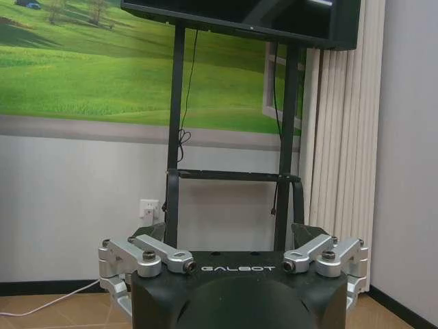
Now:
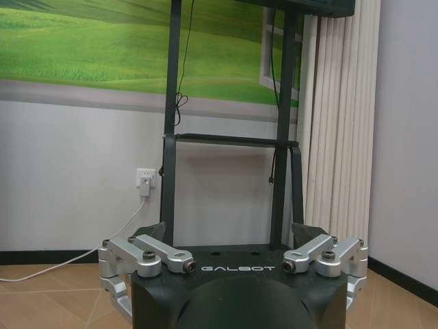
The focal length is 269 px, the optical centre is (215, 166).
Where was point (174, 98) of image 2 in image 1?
[177, 135]
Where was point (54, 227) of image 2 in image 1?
[59, 258]
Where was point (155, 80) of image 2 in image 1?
[158, 112]
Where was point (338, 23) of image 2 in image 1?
[340, 56]
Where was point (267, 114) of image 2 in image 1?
[269, 143]
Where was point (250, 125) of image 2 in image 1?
[253, 155]
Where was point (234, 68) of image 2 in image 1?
[237, 98]
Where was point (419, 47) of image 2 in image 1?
[422, 82]
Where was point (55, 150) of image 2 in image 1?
[60, 183]
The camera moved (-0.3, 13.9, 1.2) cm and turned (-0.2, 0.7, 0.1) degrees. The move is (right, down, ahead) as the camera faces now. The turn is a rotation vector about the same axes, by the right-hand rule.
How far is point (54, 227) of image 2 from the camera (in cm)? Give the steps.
Same point in image 1: (59, 258)
Lens distortion: small
Without the rotation = (59, 258) rotated by (0.2, -0.7, -0.1) degrees = (55, 258)
Parallax in y = 258 − 227 = 31 px
Pixels from centre = 258 − 166 = 92 px
Depth = (focal length × move down − pixels from centre × move ahead) ÷ parallax = (269 × 13.9 − 92 × 1.2) ÷ 31 = (3739.1 − 110.4) ÷ 31 = 3628.7 ÷ 31 = 117.1 cm
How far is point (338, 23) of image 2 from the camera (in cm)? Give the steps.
Same point in image 1: (340, 56)
Lens distortion: small
Without the rotation = (340, 56) rotated by (0.2, -0.7, -0.1) degrees = (336, 55)
Parallax in y = 55 − 23 = 32 px
Pixels from centre = 55 − 166 = -111 px
Depth = (focal length × move down − pixels from centre × move ahead) ÷ parallax = (269 × 13.9 − (-111) × 1.2) ÷ 32 = (3739.1 − (-133.2)) ÷ 32 = 3872.3 ÷ 32 = 121.0 cm
